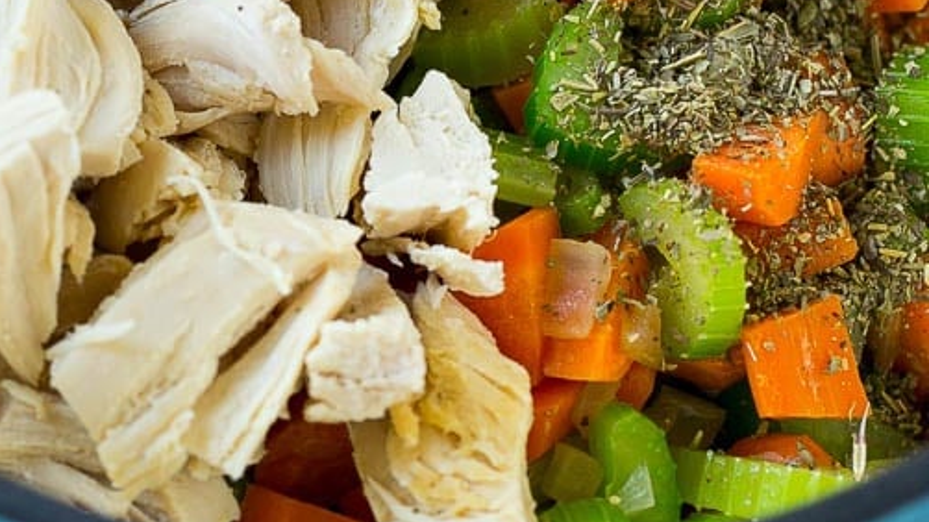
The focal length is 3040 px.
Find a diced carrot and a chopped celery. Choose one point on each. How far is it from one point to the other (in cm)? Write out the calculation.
Diced carrot: pixel (519, 287), depth ≈ 39.9 cm
Chopped celery: pixel (691, 267), depth ≈ 40.2 cm
Difference across the image ≈ 2.3 cm
Depth difference = 40.2 - 39.9 = 0.3 cm
Total distance = √(difference across the image² + depth difference²) = √(2.3² + 0.3²) = 2.3 cm
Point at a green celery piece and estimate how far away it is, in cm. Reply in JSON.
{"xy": [752, 484], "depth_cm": 39.7}
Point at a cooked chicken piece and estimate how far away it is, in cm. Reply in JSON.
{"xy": [185, 330], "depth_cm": 37.0}
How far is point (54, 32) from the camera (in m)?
0.385
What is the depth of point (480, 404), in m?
0.379
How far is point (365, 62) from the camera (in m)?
0.405
